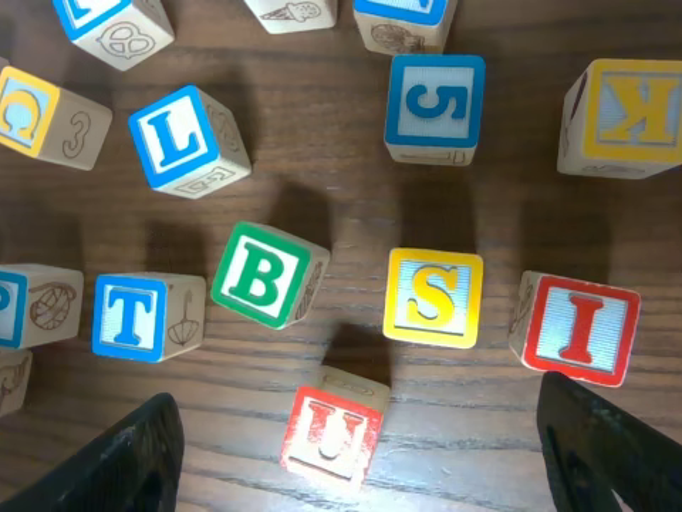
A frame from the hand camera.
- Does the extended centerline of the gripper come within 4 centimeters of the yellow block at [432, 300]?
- yes
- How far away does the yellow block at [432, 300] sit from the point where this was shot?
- 14.9 centimeters
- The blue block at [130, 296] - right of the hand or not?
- no
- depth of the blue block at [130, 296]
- 17.0 centimeters
